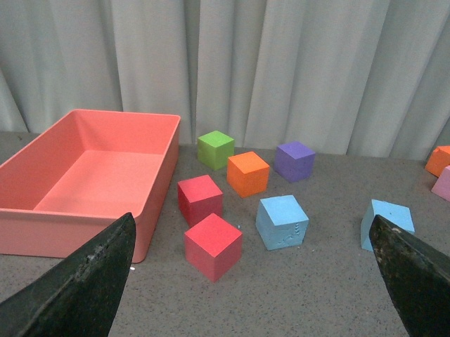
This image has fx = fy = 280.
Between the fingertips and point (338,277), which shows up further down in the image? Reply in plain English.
Point (338,277) is further down in the image.
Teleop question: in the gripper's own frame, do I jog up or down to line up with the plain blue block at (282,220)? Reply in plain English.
To aim directly at the plain blue block at (282,220), the end effector must shift, in its own frame, down.
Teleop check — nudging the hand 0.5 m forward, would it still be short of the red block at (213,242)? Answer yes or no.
No.
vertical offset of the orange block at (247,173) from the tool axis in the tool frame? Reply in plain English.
The TCP, moving up or down in the gripper frame to center on the orange block at (247,173), needs to go 198 mm down.
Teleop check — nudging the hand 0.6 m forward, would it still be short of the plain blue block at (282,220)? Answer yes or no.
No.
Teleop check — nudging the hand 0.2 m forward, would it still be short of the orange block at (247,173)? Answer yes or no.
Yes.
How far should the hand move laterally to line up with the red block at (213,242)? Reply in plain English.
Centering the tool tip on the red block at (213,242) calls for a sideways translation of 25 mm to the left.
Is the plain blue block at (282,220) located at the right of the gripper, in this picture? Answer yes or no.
Yes.
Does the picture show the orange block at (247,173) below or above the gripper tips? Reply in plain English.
The orange block at (247,173) appears above the gripper tips in the picture.
